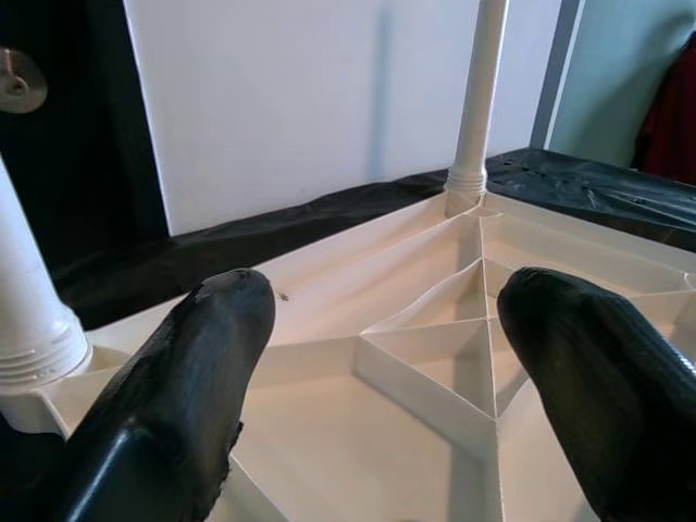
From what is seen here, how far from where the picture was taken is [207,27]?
0.444 m

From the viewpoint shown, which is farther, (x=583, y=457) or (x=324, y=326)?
(x=324, y=326)

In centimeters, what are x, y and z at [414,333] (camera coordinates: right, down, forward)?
(3.8, 4.5, 28.4)

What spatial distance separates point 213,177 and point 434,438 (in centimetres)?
38.0

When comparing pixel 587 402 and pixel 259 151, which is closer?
pixel 587 402

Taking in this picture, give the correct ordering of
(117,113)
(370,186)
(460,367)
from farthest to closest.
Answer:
(370,186) > (117,113) > (460,367)

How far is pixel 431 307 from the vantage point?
33.5cm

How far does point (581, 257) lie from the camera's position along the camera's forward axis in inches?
17.31

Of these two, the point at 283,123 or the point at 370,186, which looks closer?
the point at 283,123

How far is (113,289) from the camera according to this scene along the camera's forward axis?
40.1 centimetres

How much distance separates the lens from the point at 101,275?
0.419m

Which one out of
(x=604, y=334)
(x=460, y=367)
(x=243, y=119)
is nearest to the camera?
(x=604, y=334)

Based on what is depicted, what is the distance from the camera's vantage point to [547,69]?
896 millimetres

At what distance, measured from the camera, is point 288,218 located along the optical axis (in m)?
0.574

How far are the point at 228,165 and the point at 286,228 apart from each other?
101 millimetres

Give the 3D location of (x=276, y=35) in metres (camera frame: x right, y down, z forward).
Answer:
(-0.089, -0.259, 0.498)

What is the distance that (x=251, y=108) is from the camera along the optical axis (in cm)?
50.3

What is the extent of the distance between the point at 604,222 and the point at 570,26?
57.0cm

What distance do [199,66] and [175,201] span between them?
0.462 ft

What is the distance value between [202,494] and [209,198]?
46.2cm

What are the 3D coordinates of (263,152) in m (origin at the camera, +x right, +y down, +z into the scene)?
(-0.109, -0.133, 0.530)

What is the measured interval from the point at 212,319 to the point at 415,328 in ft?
0.720

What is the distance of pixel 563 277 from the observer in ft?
0.284
